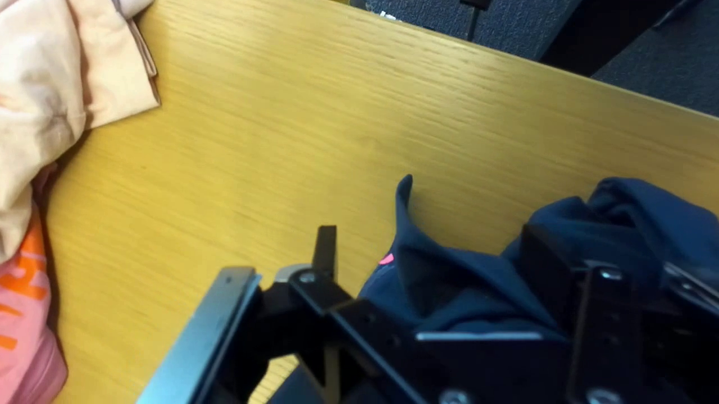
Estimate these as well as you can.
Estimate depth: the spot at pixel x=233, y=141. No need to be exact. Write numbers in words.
Twenty-six centimetres
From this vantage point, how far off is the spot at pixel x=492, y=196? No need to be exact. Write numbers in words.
Twenty-two centimetres
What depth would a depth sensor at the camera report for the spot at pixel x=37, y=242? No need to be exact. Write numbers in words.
Twenty-seven centimetres
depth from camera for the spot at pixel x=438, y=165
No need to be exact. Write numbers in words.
Twenty-three centimetres
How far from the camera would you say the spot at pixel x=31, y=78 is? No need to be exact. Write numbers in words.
Twenty-four centimetres
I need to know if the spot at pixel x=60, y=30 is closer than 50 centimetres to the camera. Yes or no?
Yes
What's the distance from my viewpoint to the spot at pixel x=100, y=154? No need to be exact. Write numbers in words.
Twenty-eight centimetres
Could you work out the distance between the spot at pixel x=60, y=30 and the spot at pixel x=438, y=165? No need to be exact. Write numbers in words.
Twenty-four centimetres
